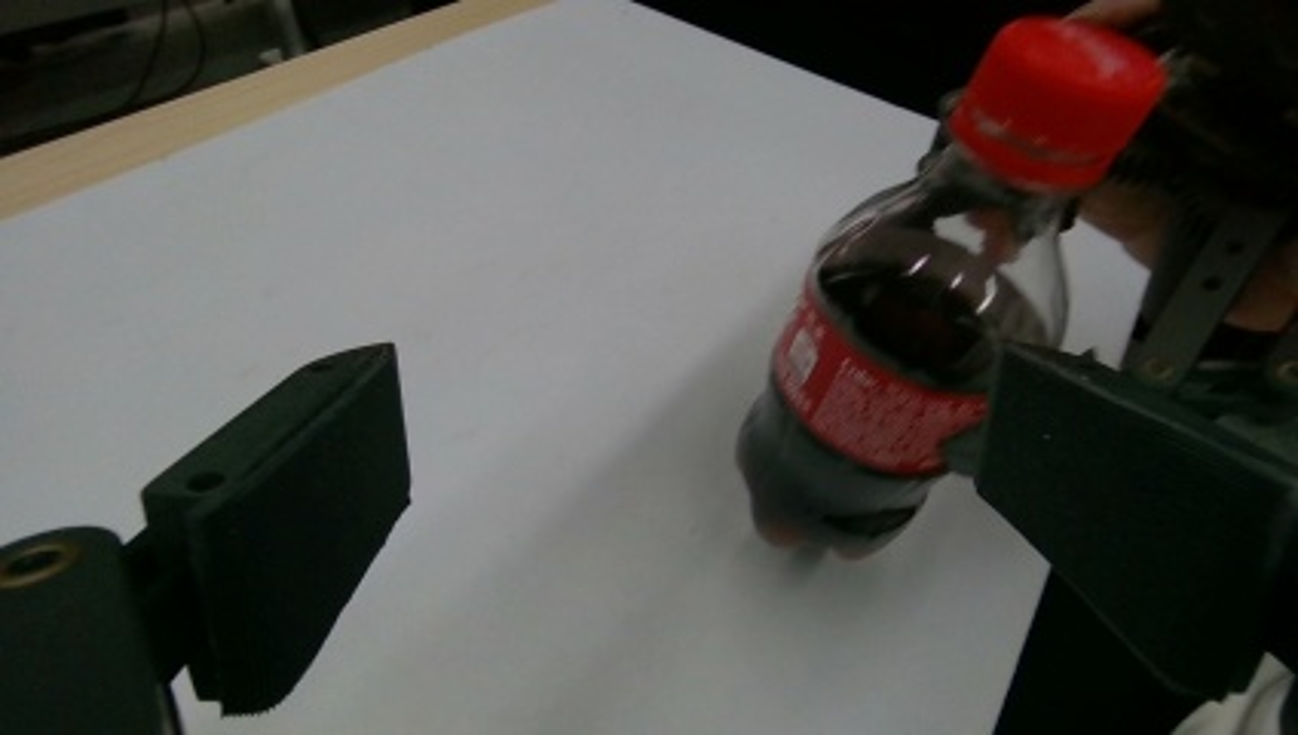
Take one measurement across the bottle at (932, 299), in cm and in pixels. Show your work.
Real size ≈ 14.8 cm
Edges: (754, 512), (1142, 50)
Size in the image = sqrt((1142 - 754)^2 + (512 - 50)^2) = 603 px
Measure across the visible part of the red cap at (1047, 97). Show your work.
Real size ≈ 2.8 cm
Edges: (984, 61), (1125, 141)
Size in the image = sqrt((1125 - 984)^2 + (141 - 61)^2) = 162 px
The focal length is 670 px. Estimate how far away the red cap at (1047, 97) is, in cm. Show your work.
Depth = focal length * real size / size in the image = 670 * 2.8 / 162 = 11.6 cm
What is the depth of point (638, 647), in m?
0.230
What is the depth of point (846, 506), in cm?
18.8
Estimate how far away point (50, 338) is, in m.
0.287
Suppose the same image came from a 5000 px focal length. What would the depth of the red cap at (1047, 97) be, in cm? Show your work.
Depth = focal length * real size / size in the image = 5000 * 2.8 / 162 = 86.4 cm
